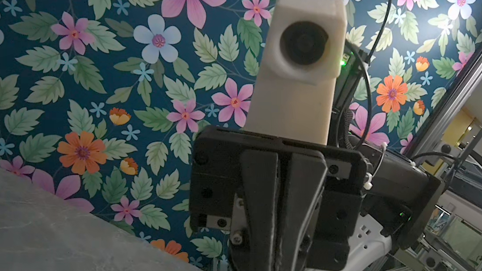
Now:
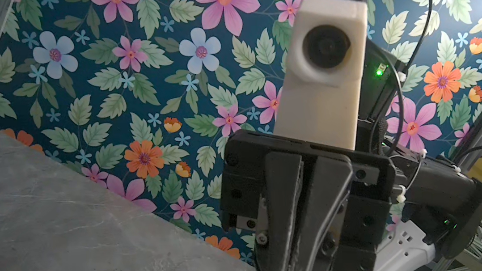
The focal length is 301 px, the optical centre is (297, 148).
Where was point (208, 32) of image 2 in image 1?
[168, 21]
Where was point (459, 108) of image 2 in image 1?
[405, 119]
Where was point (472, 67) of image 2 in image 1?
[417, 83]
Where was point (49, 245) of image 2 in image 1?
out of view
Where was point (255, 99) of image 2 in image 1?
[215, 96]
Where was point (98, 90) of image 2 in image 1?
[28, 70]
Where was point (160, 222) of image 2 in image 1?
[100, 223]
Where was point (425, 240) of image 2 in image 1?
[383, 233]
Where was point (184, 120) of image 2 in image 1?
[134, 112]
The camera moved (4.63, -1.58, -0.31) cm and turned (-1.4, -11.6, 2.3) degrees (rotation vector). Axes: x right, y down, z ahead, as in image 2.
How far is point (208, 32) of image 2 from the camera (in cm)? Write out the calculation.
In image 1: (168, 21)
Lens distortion: small, but non-square pixels can throw off triangulation
Depth by eye ~ 64.2 cm
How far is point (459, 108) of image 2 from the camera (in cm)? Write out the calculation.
In image 1: (405, 119)
Lens distortion: small
With the camera's turn undone = (405, 119) rotated by (1.4, 11.6, -2.3) degrees = (479, 102)
Disparity in x = 479 - 459 = 20 px
Pixels from centre = 479 - 297 = 182 px
Depth = (focal length * move right - pixels from centre * move ahead) / disparity = (301 * 4.63 - 182 * (-0.31)) / 20 = (1393.63 - (-56.42)) / 20 = 1450.05 / 20 = 72.5 cm
